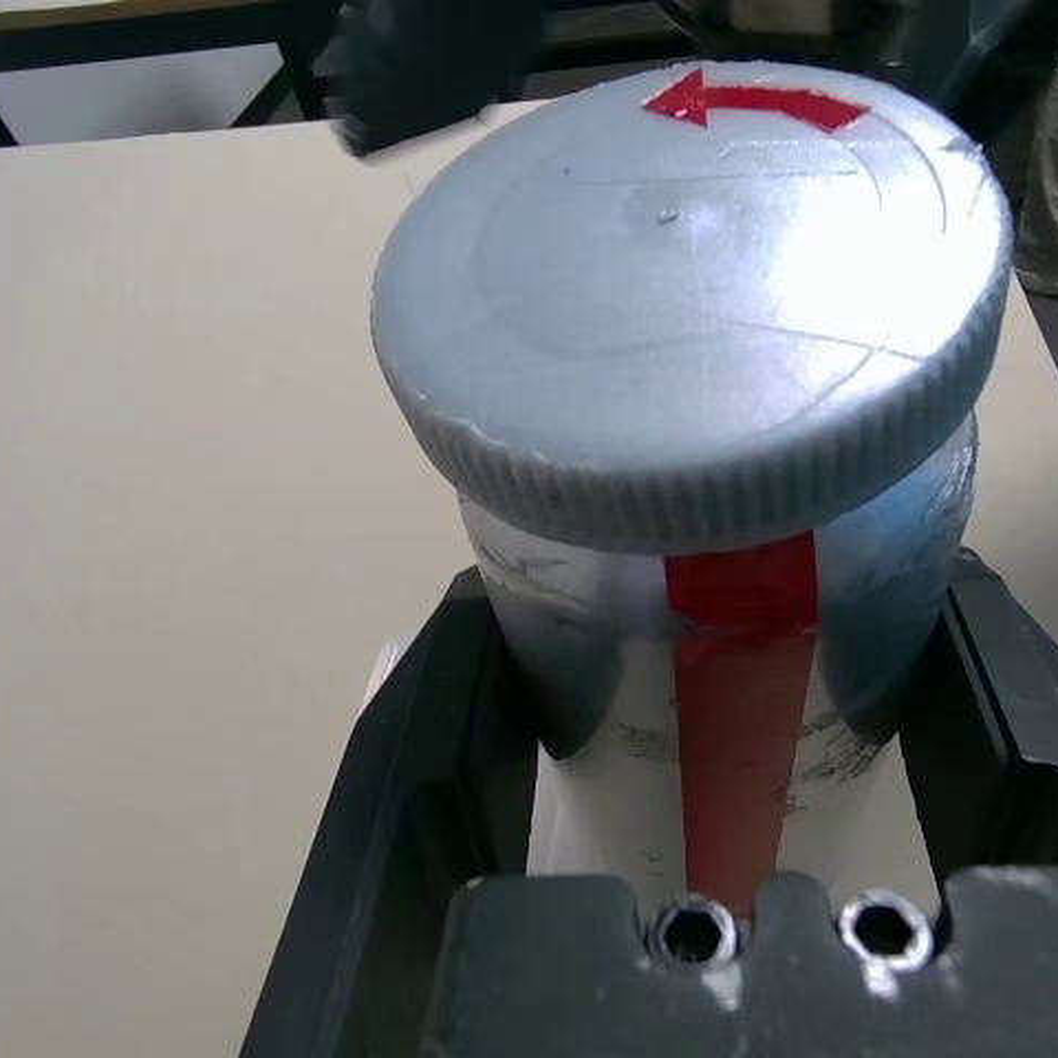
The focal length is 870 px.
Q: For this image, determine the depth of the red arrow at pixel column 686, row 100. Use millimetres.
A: 83 millimetres
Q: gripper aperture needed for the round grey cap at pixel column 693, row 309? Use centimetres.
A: 5.0 centimetres
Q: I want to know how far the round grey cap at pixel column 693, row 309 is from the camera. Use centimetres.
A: 6.6 centimetres
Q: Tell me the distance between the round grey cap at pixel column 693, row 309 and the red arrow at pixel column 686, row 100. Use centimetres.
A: 3.0 centimetres
